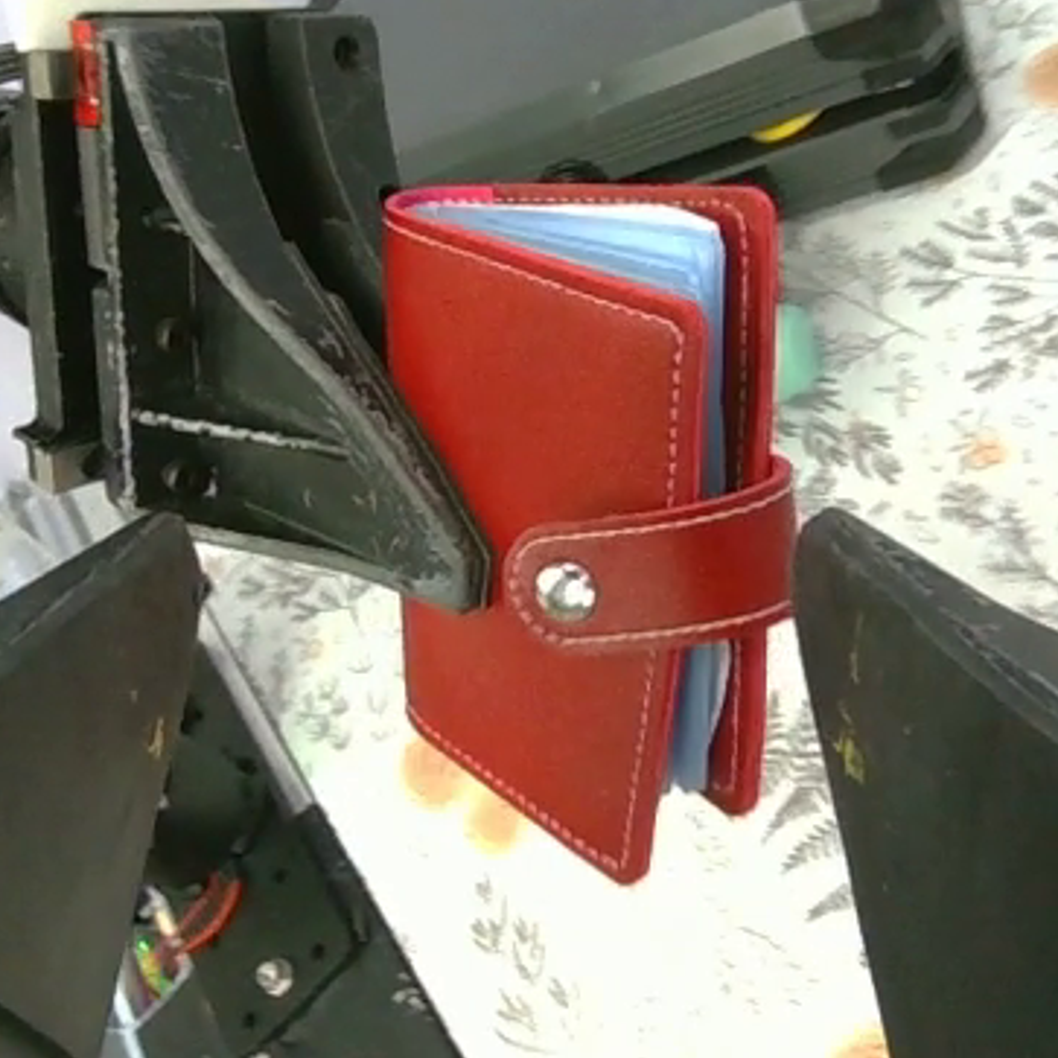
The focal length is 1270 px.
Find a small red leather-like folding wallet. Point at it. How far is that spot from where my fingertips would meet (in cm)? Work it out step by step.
Where the fingertips would meet: at (491, 539), depth: about 14.9 cm
Small red leather-like folding wallet: at (566, 368), depth: about 19.7 cm
Ahead = object depth - fingertip depth = 19.7 - 14.9 = 4.8 cm
Right of the fingertips: about 1.1 cm
Down from the fingertips: about -2.1 cm
Distance = sqrt(ahead^2 + right^2 + down^2) = sqrt(4.8^2 + 1.1^2 + (-2.1)^2) = 5.4 cm
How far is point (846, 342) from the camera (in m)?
0.536
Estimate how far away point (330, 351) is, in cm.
23.2
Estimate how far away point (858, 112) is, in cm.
51.9
